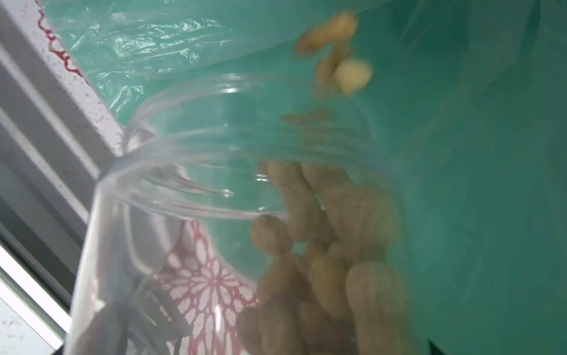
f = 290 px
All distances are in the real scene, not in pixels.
The vector from the spot at pixel (77, 182) to the spot at pixel (25, 29) has a length of 163 millimeters.
The vector from the spot at pixel (75, 159) to the spot at pixel (72, 122) has a length of 40 millimeters.
The vector from the spot at pixel (157, 13) to the spot at pixel (38, 156) has a length of 269 millimeters.
Of the spot at pixel (72, 122) and the spot at pixel (157, 13), the camera is farther from the spot at pixel (72, 122).
The camera is separated from the spot at pixel (77, 182) by 307 millimeters.
